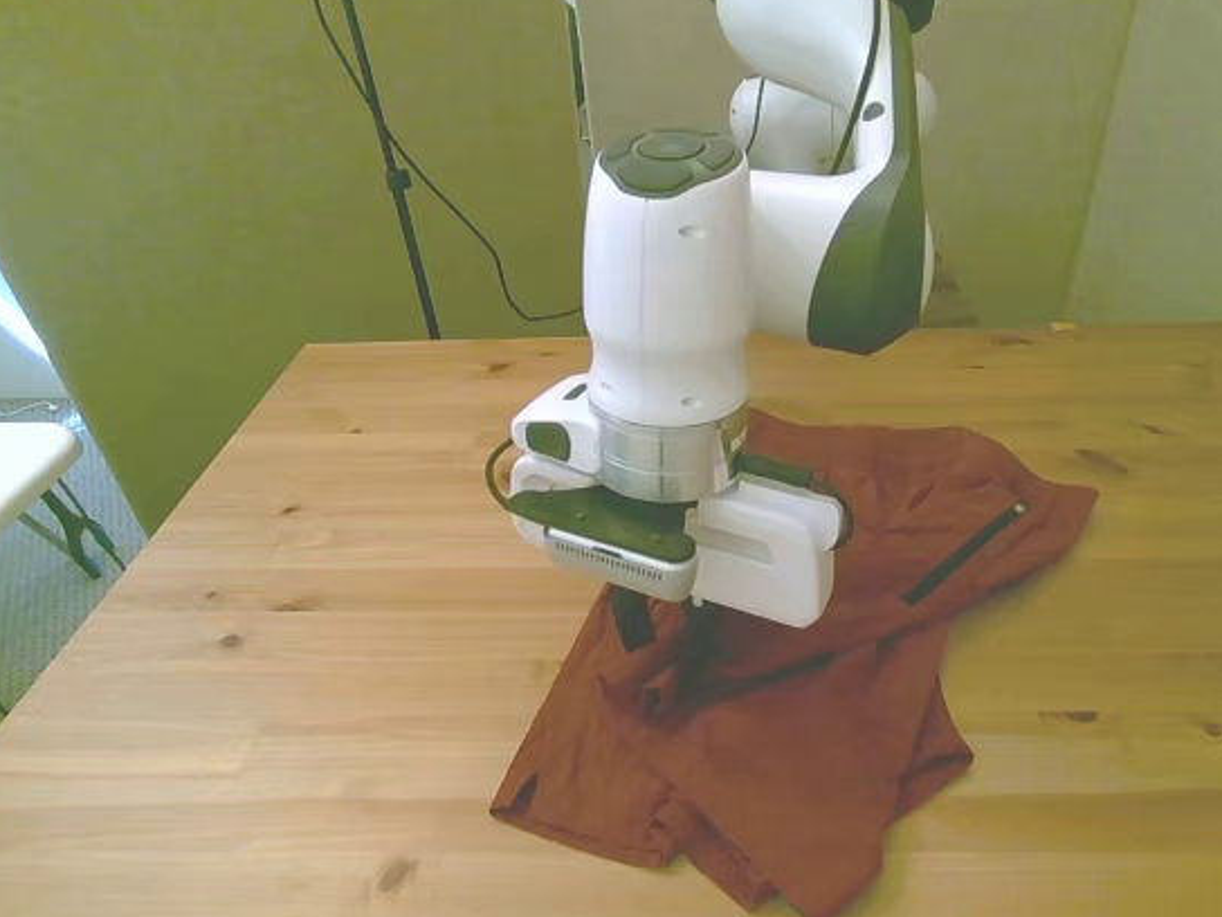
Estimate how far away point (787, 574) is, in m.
0.480
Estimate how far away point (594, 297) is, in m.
0.433
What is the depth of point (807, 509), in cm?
47.3
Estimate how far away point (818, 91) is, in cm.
61.3
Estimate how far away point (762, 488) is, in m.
0.481
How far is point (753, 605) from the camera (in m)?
0.501
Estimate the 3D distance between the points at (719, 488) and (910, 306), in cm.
14.3
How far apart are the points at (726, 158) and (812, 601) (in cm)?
23.7
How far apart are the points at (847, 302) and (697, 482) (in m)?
0.124
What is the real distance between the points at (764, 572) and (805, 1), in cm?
36.1
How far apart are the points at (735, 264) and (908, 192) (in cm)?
12.4
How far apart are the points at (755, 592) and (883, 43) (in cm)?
34.3
